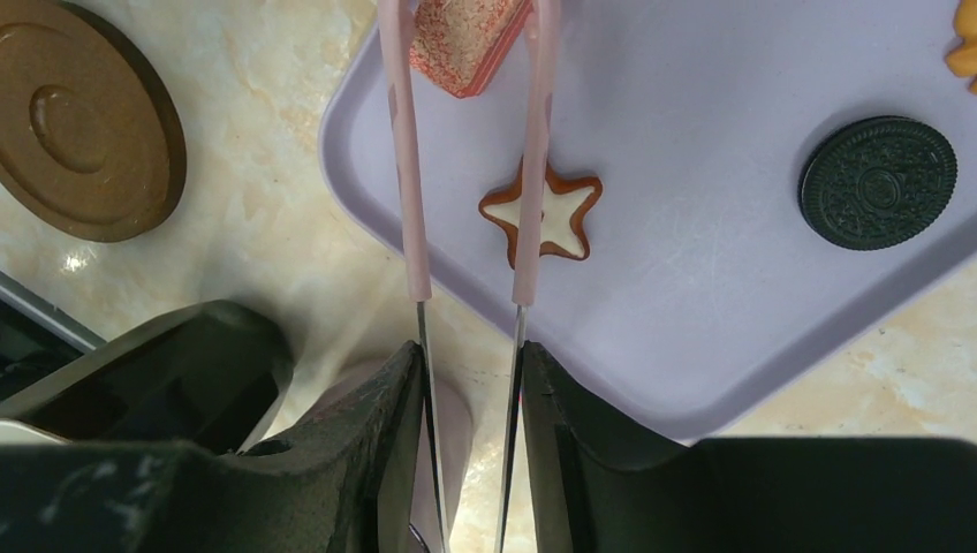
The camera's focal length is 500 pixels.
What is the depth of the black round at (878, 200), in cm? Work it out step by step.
Physical span ≈ 4.6 cm
Opposite edges: (878, 118), (878, 248)
Span in the image = 248 - 118 = 130 px
Distance from the camera = focal length · physical span / span in the image = 500 · 4.6 / 130 = 17.7 cm
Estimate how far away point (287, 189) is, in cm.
23.1
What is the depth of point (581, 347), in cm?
23.3
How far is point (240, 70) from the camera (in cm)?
21.2
